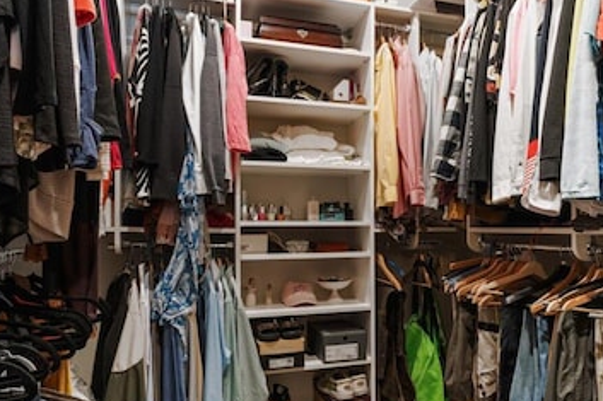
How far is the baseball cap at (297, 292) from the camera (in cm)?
228.5
